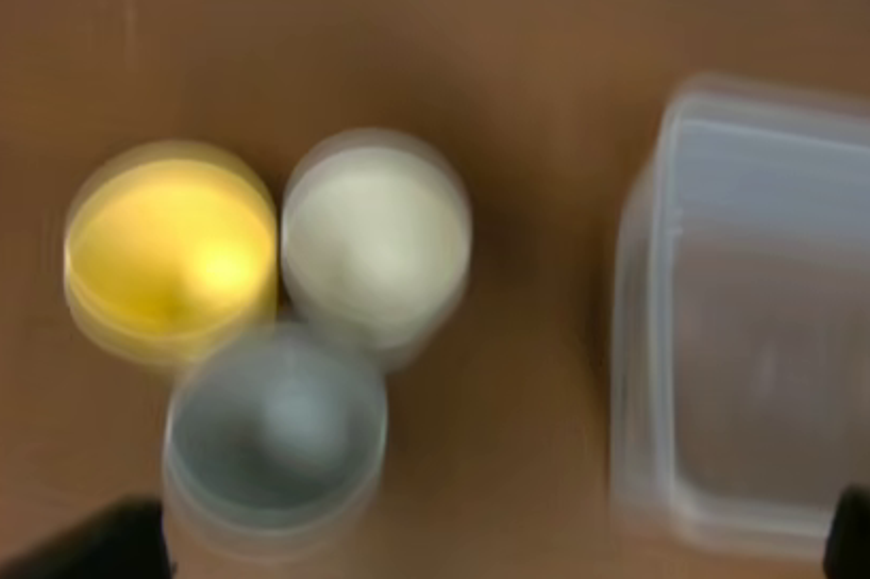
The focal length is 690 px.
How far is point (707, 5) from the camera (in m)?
0.450
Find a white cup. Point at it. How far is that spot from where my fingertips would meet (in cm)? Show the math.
Where the fingertips would meet: at (476, 528), depth ≈ 9.5 cm
White cup: at (377, 237), depth ≈ 29.3 cm
Forward = object depth − fingertip depth = 29.3 − 9.5 = 19.8 cm
Right of the fingertips ≈ -4.4 cm
Down from the fingertips ≈ -5.3 cm
Total distance = √(forward² + right² + down²) = √(19.8² + (-4.4)² + (-5.3)²) = 21.0 cm
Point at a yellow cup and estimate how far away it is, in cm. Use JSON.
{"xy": [173, 252], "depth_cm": 32.4}
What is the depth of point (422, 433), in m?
0.336
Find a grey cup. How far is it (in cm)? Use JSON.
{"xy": [277, 437], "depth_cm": 32.6}
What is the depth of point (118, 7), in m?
0.388
